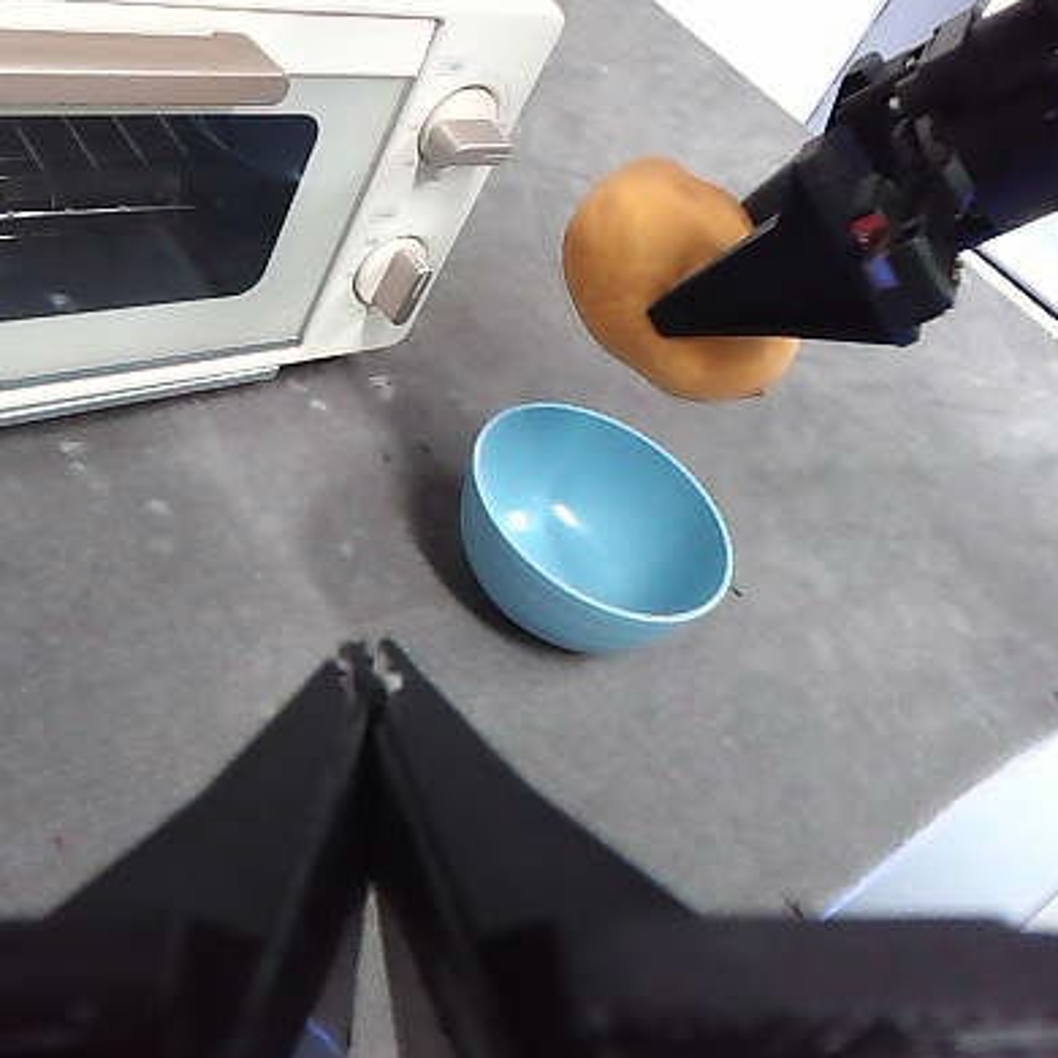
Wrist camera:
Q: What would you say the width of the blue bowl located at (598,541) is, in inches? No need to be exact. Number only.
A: 5
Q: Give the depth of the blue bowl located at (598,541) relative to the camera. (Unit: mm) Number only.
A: 557
